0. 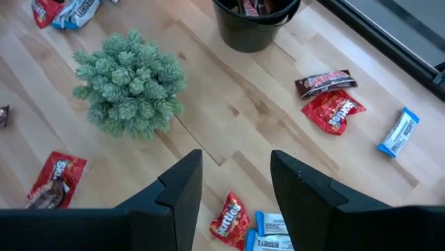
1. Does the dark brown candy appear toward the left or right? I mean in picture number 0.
right
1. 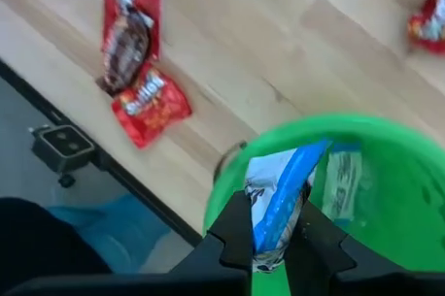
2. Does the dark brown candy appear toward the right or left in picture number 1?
left
